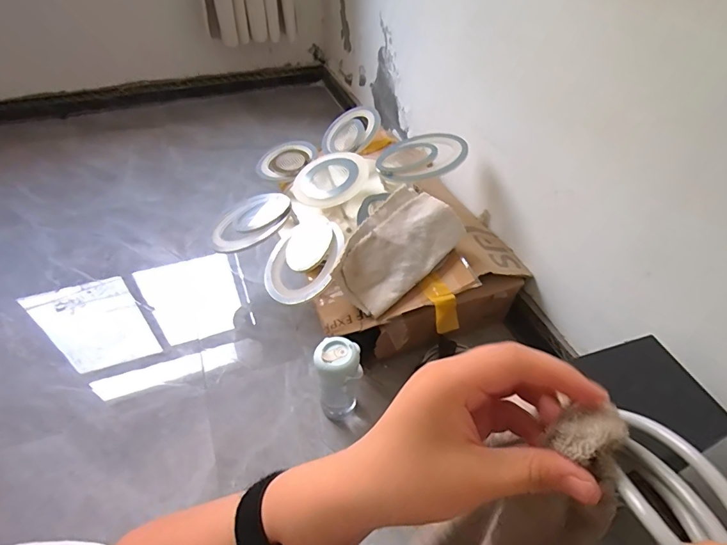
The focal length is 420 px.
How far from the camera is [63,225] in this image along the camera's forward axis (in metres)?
1.311

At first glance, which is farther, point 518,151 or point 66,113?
point 66,113

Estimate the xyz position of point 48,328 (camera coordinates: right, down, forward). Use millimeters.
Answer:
(-789, 140, 1060)

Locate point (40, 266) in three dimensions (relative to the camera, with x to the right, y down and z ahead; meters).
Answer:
(-0.901, -0.017, 1.181)

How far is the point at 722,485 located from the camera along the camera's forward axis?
173mm

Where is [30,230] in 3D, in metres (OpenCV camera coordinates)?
(-1.017, -0.128, 1.292)

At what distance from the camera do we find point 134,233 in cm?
135.2

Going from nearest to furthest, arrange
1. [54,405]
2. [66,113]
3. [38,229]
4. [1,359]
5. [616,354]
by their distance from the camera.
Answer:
[616,354] < [54,405] < [1,359] < [38,229] < [66,113]

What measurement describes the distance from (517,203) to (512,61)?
31.7 cm

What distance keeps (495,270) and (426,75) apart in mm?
675

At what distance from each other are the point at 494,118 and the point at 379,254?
47.0 centimetres

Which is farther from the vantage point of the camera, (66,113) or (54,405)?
(66,113)

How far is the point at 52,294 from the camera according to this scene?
110.5 centimetres

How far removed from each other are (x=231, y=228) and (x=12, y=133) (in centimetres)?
124.9

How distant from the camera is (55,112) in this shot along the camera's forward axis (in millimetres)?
1648

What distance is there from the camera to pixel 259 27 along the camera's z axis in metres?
1.628

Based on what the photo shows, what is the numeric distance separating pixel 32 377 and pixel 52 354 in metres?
0.066

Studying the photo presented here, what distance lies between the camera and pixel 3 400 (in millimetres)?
897

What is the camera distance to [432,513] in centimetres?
20.0

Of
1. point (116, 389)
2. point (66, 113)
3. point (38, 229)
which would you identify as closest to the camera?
point (38, 229)

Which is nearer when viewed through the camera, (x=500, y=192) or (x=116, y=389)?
(x=500, y=192)

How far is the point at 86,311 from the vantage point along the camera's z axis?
1084 mm

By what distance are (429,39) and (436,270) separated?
2.397ft
